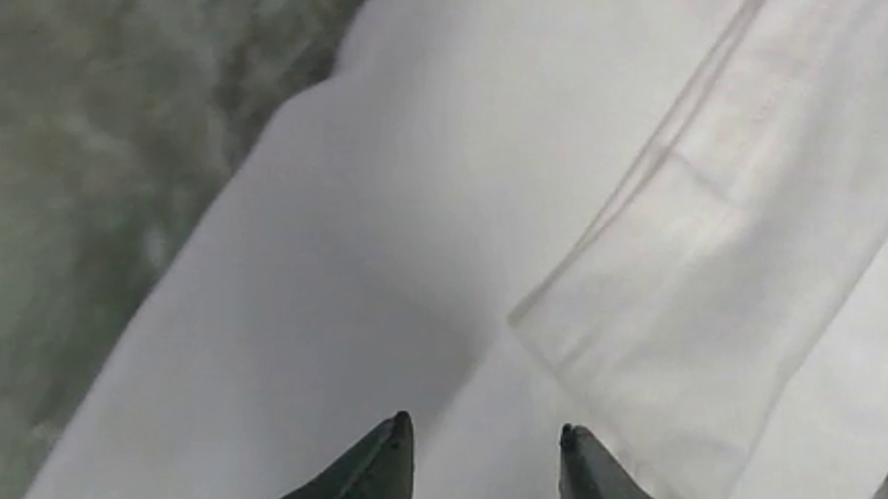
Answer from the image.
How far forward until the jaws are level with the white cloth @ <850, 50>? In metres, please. 0.110
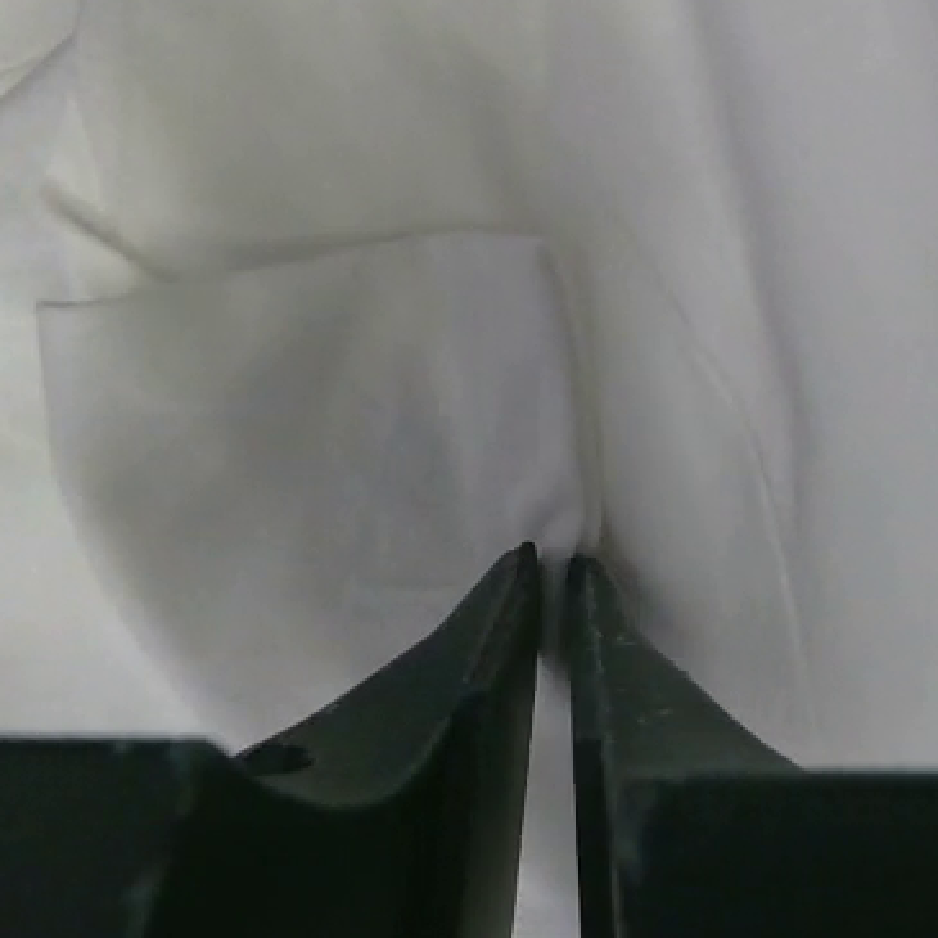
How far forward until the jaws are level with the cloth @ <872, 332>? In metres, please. 0.020
